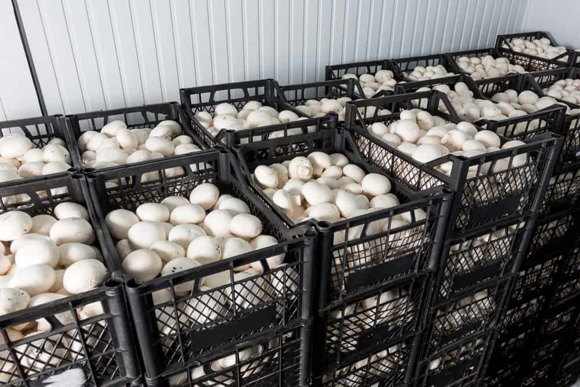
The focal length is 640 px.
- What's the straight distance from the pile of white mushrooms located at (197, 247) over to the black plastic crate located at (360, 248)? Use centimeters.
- roughly 29.2 cm
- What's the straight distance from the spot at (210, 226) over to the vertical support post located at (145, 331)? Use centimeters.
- roughly 28.4 cm
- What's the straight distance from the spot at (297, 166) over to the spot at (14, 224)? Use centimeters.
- roughly 55.9 cm
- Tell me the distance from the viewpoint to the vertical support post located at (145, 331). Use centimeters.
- The depth is 94.9 cm.
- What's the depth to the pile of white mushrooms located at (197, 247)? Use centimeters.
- Around 109.6 cm.
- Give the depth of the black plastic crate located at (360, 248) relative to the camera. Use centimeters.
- It's about 115.5 cm away.
